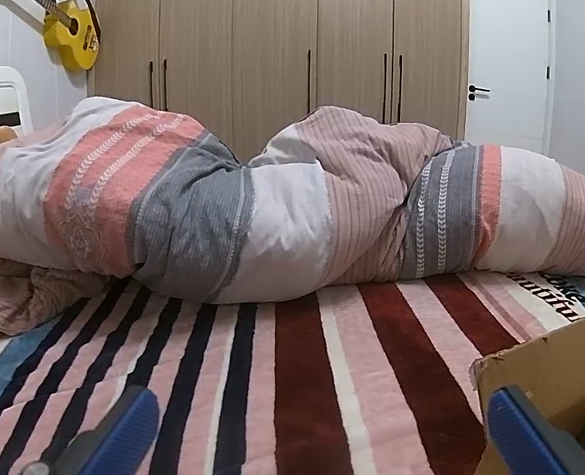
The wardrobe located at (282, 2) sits 1.83 metres from the camera.
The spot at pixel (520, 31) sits 2.30 metres from the camera.
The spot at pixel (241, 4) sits 1.83 metres from the camera.
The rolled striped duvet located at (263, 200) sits 0.63 metres from the camera.
